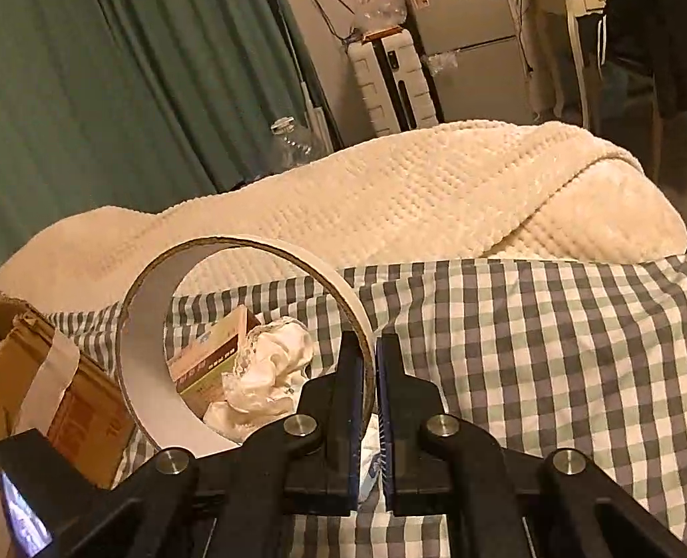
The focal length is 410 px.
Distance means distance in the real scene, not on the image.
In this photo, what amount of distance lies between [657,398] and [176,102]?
2372 millimetres

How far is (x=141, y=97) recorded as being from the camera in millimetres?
1886

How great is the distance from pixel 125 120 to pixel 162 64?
1.228 ft

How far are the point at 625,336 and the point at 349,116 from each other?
201.1 cm

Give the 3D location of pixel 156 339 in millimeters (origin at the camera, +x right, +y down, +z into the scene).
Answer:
(-70, 24, 142)

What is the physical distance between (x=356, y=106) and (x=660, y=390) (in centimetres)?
202.0

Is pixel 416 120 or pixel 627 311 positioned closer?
pixel 627 311

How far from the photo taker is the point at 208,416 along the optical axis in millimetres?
246

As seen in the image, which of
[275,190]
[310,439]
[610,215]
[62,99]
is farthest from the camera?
[62,99]

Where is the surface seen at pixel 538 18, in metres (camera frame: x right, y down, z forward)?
(0.889, -1.177, 1.445)

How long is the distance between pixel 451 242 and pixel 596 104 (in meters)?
1.56

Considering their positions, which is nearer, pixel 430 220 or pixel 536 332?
pixel 536 332

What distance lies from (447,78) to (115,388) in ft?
5.18

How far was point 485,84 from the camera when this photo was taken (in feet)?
4.83

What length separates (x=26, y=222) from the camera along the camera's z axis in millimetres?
1117

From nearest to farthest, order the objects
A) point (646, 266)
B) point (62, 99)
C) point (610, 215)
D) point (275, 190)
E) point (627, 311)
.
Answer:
1. point (627, 311)
2. point (646, 266)
3. point (610, 215)
4. point (275, 190)
5. point (62, 99)

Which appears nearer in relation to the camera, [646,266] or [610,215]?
[646,266]

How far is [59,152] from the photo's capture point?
131.3cm

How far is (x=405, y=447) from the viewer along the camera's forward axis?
76mm

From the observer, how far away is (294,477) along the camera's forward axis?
0.07 m

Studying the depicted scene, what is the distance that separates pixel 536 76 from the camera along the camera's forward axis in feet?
5.40

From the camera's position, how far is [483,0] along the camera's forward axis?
1.25 metres

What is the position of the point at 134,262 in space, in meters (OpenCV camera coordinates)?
(-0.293, -0.017, 0.525)
